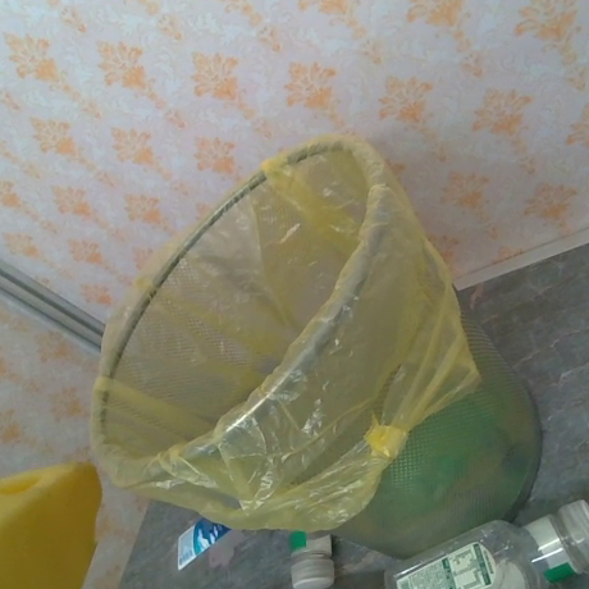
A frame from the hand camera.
In the approach direction, what's the distance between the fingertips and the small white bottle? Reply in plain English. Answer: Looking down the gripper's axis, the fingertips are behind the small white bottle by 9.5 inches.
Tell me the sideways offset of the small white bottle relative to the end effector. Reply in plain English. Answer: Compared with the fingertips, the small white bottle sits off to the side by 1.5 inches left.
how much further forward from fingertips to the bin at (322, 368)
Reply in plain English. Answer: The axial distance from the jaws to the bin is 5.0 inches.
If the gripper moves 4.4 inches in the direction it points, is it still short of the white label, or not? Return a boolean. Answer: True
